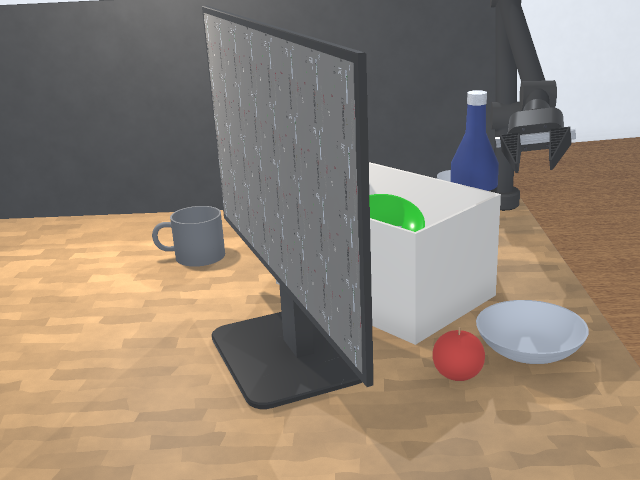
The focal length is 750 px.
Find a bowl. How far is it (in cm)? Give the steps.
Location: (532, 330)
Opposite edges: (479, 332), (588, 332)
Apparent size = 588 - 479 = 109 px
True size ~ 14.3 cm
Distance = focal length * true size / apparent size = 750 * 14.3 / 109 = 98.4 cm
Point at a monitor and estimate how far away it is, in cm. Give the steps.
Location: (294, 204)
Opposite edges: (284, 29), (294, 401)
Apparent size = sqrt((294 - 284)**2 + (401 - 29)**2) = 372 px
True size ~ 45.0 cm
Distance = focal length * true size / apparent size = 750 * 45.0 / 372 = 90.7 cm
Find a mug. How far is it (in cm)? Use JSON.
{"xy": [194, 236], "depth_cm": 131.3}
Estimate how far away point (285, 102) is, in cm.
83.1
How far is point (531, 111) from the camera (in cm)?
124.1
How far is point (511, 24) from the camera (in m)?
1.43
